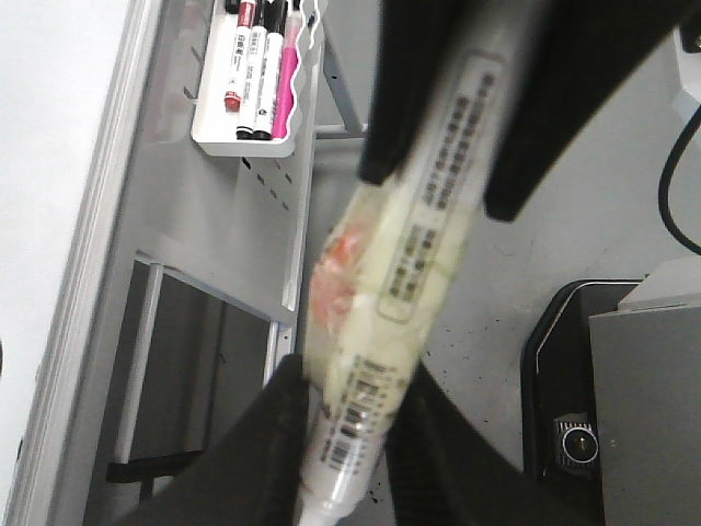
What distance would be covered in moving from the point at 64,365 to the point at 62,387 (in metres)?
0.010

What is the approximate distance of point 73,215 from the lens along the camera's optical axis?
10.97 inches

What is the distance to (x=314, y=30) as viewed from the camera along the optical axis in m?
0.509

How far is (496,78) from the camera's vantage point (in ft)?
0.246

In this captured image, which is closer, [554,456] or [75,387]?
[75,387]

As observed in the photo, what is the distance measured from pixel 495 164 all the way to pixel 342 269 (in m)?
0.032

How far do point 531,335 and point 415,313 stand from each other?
93.1cm

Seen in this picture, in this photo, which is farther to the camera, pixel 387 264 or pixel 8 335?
pixel 8 335

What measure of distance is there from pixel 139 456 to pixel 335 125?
85.8 cm

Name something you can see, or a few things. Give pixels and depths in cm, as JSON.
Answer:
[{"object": "tray", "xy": [240, 145], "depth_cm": 44.8}, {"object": "marker", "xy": [266, 82], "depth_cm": 46.6}]

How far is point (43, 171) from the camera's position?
0.271 metres

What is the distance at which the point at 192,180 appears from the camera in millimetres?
447

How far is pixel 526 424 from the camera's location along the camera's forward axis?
3.034 feet

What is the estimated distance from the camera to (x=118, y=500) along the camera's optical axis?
1.148 ft

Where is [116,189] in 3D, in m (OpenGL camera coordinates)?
(-0.126, 0.028, -0.293)

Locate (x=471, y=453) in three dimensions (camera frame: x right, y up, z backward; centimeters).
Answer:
(1.7, -3.1, -7.8)

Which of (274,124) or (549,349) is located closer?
(274,124)

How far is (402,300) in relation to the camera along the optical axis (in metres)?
0.086
